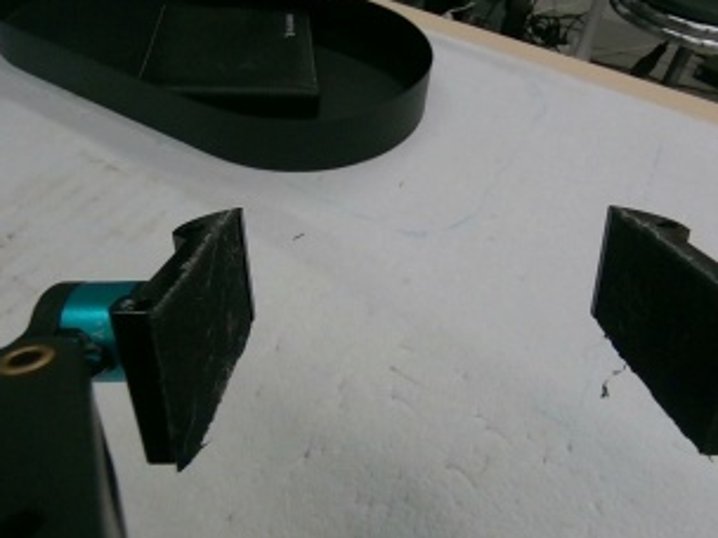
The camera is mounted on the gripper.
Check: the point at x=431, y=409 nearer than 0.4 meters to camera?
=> Yep.
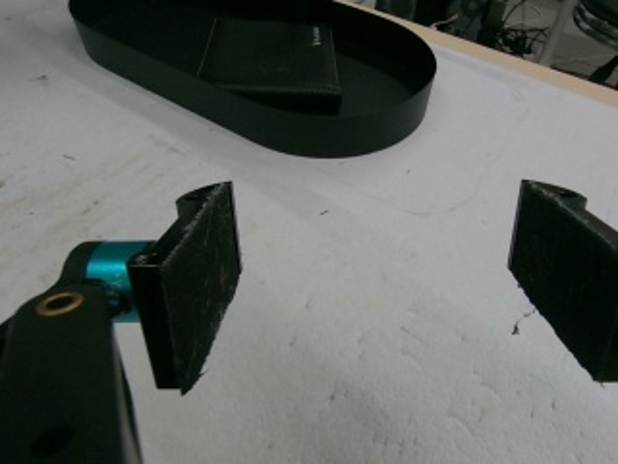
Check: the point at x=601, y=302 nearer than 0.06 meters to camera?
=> Nope.
